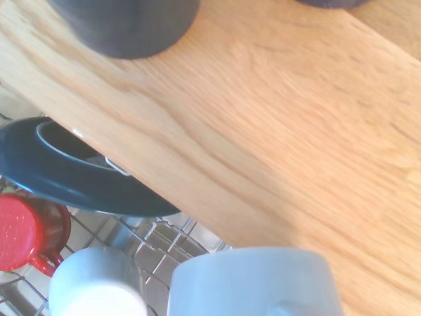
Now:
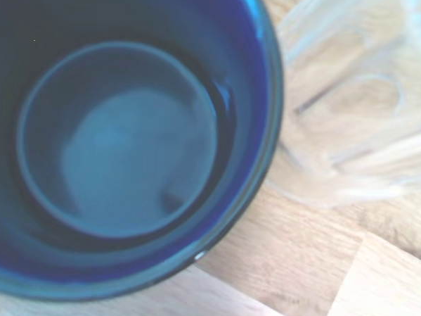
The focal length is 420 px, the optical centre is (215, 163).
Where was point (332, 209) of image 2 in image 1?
out of view
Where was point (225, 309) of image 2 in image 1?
[394, 65]
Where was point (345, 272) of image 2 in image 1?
out of view
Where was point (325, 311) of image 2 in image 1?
out of view
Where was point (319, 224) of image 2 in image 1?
out of view
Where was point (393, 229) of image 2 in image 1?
out of view
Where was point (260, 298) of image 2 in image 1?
[420, 61]
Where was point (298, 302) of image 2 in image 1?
out of view
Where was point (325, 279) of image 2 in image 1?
out of view
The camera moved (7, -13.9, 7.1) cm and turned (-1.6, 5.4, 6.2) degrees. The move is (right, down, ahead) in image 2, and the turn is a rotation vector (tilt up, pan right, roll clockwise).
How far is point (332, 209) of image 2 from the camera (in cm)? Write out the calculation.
In image 1: out of view, so can't triangulate
Estimated depth ≈ 19.6 cm
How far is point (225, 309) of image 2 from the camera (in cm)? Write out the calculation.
In image 1: (394, 65)
Lens distortion: small
Without the rotation = (394, 65) rotated by (1.6, -5.4, -6.2) degrees = (338, 40)
Disparity in y = 40 − 309 = -269 px
Pixels from centre = 40 − 163 = -123 px
Depth = (focal length × move down − pixels from centre × move ahead) ÷ disparity = (420 × (-13.9) − (-123) × 7.1) ÷ (-269) = (-5838 − (-873.3)) ÷ (-269) = -4964.7 ÷ (-269) = 18.5 cm
